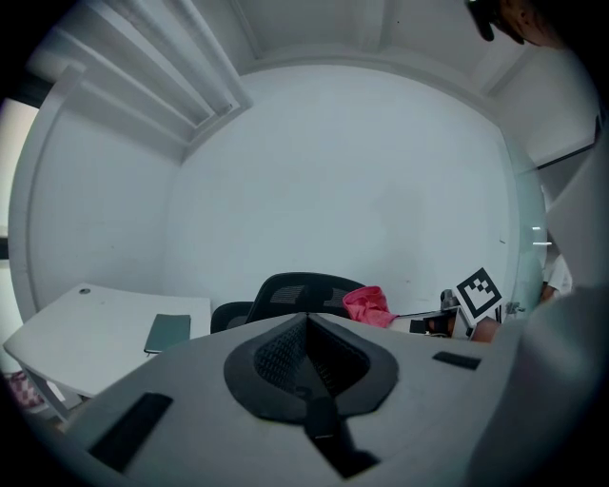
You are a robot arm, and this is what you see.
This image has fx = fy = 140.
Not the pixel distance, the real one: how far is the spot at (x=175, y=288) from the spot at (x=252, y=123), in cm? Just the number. 124.4
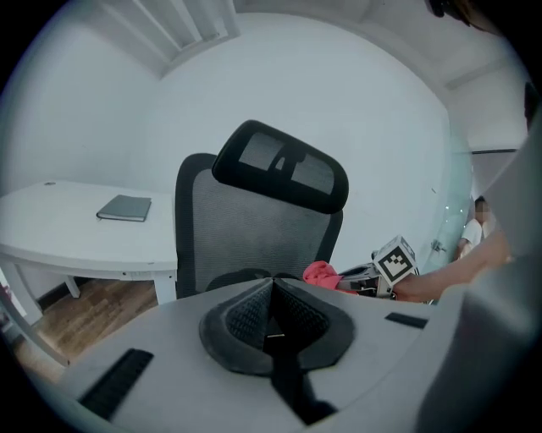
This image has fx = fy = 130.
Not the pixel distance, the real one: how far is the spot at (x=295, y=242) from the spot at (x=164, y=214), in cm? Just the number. 45.5
